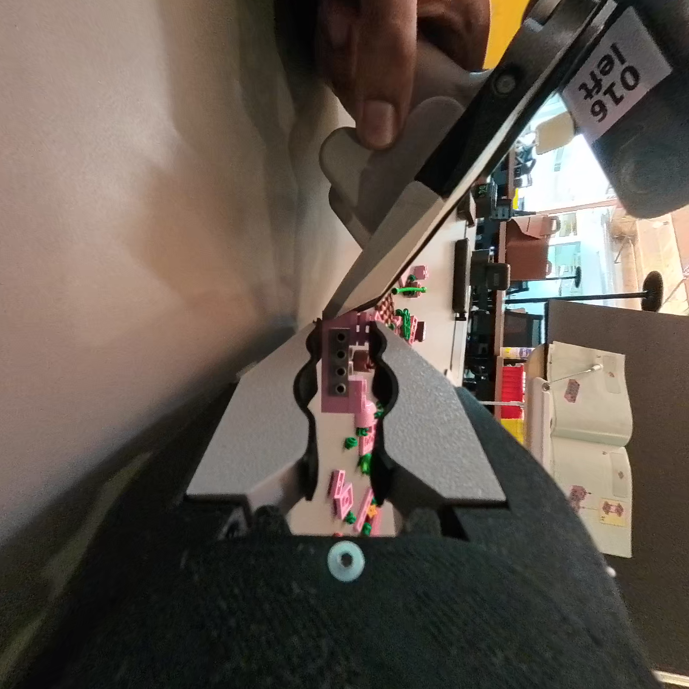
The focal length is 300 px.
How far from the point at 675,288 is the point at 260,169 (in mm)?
6062

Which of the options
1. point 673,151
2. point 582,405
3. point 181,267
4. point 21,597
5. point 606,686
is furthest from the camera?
point 582,405

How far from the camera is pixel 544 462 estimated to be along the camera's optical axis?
38.6 cm

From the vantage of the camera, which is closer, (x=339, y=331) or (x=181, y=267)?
(x=181, y=267)

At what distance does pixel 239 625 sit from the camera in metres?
0.04

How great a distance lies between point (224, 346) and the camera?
115 mm

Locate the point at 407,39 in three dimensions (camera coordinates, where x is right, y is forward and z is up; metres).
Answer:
(0.021, 0.104, 0.102)

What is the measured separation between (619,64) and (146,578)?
22.7 centimetres

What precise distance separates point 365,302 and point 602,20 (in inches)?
4.94

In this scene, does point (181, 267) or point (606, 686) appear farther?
point (181, 267)

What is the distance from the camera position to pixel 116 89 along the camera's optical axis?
8.3 centimetres

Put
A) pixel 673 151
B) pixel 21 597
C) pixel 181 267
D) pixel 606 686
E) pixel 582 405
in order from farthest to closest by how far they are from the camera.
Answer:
1. pixel 582 405
2. pixel 673 151
3. pixel 181 267
4. pixel 21 597
5. pixel 606 686

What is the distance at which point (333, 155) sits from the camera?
0.421 feet

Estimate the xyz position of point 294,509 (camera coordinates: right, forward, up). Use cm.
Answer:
(-2.6, 15.4, -8.4)

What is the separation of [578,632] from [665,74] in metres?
0.19

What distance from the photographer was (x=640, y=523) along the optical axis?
0.38 meters

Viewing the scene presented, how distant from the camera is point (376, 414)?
0.24 m

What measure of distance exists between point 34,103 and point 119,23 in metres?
0.04

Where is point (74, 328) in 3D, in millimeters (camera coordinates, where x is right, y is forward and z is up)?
(-66, 75, 4)

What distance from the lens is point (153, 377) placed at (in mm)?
92

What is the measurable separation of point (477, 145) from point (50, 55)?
0.12m

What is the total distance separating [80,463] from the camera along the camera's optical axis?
7.7 centimetres

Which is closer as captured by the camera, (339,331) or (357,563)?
(357,563)
